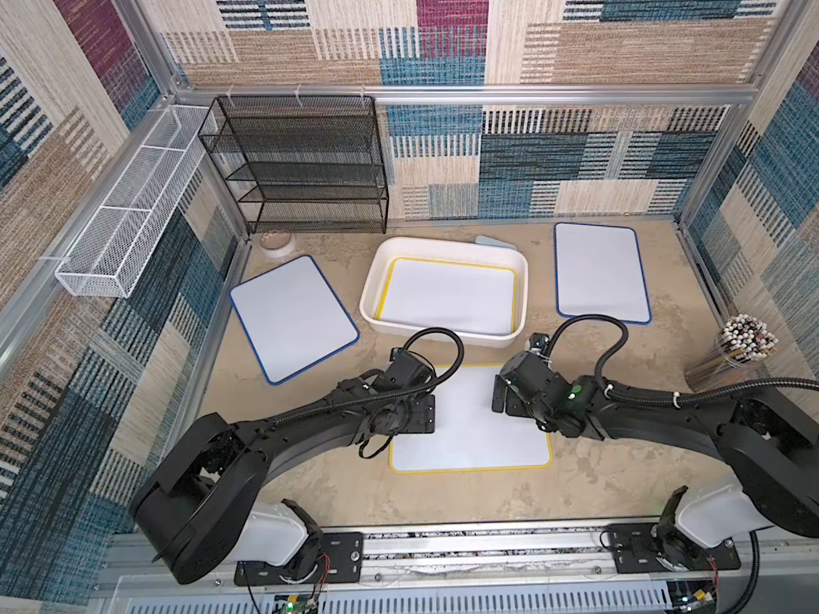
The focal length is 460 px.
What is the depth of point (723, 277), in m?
1.119
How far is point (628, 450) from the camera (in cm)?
86.0
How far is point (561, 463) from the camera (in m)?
0.845
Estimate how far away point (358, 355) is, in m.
0.990
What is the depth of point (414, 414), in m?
0.800
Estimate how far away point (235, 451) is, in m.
0.477
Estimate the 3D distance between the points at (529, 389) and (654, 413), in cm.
19.6
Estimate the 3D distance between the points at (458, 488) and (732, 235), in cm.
83.9
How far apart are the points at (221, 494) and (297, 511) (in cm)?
28.0
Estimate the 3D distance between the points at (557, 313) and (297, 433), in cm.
68.3
